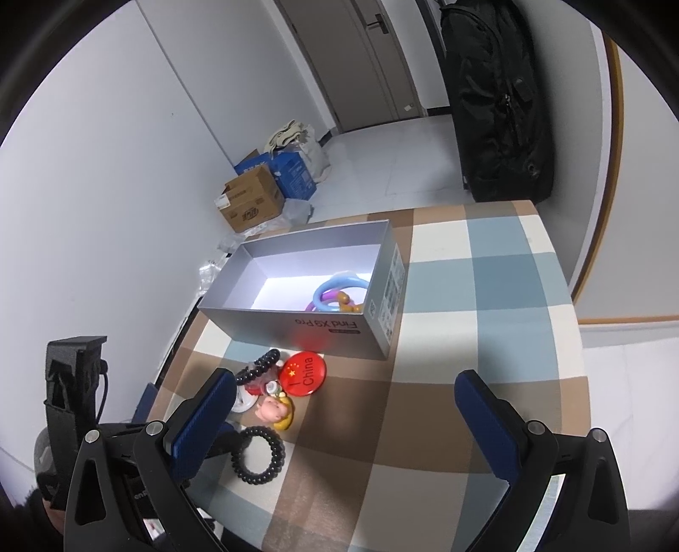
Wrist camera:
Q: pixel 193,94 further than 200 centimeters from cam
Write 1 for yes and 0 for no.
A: 0
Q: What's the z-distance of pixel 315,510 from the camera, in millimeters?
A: roughly 136 millimeters
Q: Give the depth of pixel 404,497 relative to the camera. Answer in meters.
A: roughly 0.127 meters
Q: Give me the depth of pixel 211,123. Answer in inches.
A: roughly 40.7 inches
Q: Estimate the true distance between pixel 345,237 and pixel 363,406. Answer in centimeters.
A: roughly 14.8 centimeters
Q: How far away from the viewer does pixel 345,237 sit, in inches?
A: roughly 9.4 inches
